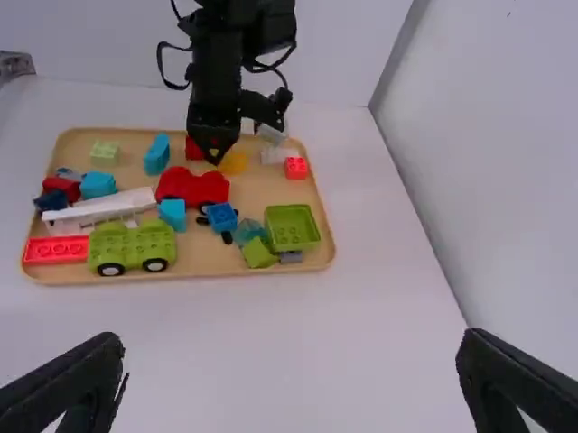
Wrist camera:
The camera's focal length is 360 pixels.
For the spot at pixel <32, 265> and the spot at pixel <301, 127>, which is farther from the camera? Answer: spot at pixel <301, 127>
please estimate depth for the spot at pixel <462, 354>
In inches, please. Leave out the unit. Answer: 3.7
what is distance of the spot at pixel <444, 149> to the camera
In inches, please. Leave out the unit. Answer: 22.3
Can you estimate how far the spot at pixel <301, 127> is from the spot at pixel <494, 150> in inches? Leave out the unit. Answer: 13.1
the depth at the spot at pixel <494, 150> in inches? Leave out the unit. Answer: 18.6
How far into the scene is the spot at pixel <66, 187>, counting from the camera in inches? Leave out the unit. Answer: 17.2
